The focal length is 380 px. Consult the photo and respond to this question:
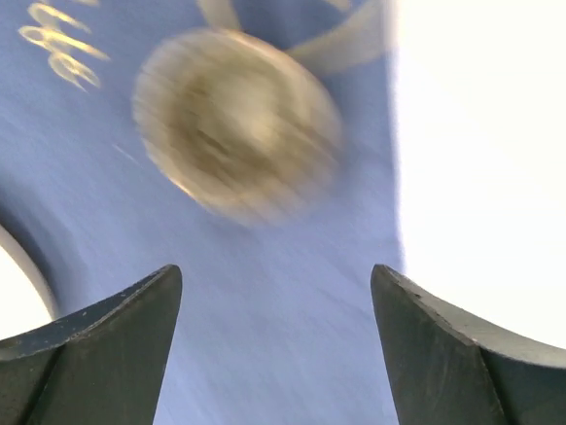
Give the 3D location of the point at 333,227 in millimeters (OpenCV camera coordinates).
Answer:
(28, 8, 213)

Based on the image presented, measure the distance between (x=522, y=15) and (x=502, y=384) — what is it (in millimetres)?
165

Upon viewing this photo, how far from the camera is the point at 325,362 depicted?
0.267 meters

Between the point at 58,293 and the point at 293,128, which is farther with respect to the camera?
the point at 58,293

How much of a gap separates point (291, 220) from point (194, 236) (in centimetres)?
5.9

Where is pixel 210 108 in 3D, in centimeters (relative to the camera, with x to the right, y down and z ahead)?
(-3.4, -4.9, 18.0)

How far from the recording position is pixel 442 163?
0.196m

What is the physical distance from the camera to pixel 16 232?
0.237 metres

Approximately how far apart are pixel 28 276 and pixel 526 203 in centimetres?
29.4

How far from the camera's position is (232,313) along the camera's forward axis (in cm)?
25.4

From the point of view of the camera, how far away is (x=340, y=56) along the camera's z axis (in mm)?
170

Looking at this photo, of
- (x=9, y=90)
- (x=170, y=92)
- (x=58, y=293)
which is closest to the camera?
(x=170, y=92)

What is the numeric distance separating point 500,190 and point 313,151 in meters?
0.102

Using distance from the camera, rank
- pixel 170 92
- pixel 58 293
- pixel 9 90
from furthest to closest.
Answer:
pixel 58 293 → pixel 9 90 → pixel 170 92

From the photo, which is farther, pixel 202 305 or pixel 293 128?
pixel 202 305

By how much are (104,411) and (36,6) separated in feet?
0.589

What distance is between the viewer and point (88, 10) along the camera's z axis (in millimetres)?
172

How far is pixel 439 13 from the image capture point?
0.538ft

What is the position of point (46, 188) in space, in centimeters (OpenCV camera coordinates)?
(-13.8, -1.4, 22.1)

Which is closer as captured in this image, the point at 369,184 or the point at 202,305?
the point at 369,184

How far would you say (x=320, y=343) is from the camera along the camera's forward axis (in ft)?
0.848

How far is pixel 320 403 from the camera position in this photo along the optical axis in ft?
0.948

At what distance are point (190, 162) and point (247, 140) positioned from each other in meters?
0.029
